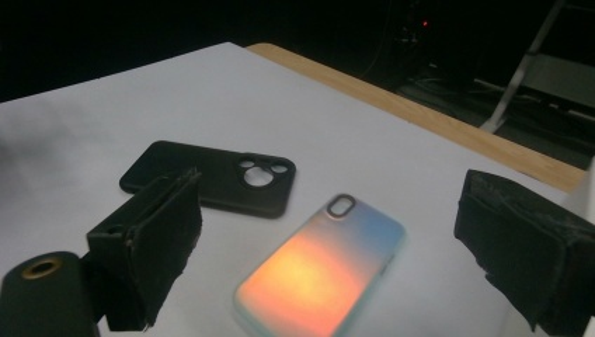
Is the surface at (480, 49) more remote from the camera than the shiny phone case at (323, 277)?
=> Yep.
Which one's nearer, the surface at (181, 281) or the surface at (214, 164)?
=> surface at (181, 281)
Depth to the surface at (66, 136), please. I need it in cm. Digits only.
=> 35.3
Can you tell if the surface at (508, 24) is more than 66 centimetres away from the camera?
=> Yep.
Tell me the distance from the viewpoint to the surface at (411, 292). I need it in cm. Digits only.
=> 23.1
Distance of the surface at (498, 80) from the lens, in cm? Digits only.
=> 154.8
